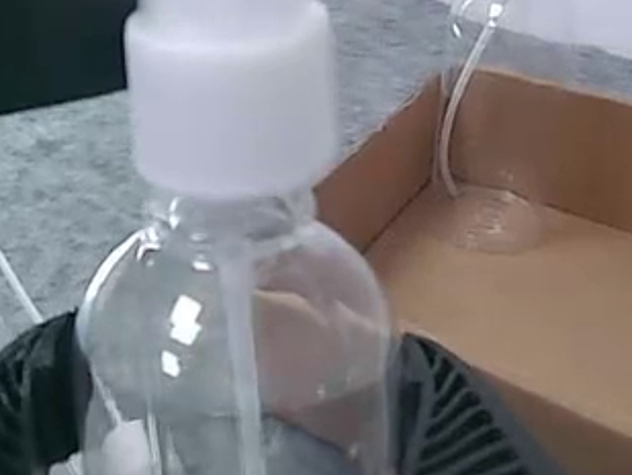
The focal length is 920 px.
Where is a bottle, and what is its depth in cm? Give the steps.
Pixel: (510, 21)
Endpoints: (448, 32), (570, 42)
Apparent size = sqrt((570 - 448)^2 + (42 - 32)^2) = 122 px
Physical size: about 4.4 cm
Depth = focal length * physical size / apparent size = 920 * 4.4 / 122 = 33.2 cm
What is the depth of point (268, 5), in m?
0.095
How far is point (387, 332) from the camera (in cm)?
11.9
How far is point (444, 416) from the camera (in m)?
0.108
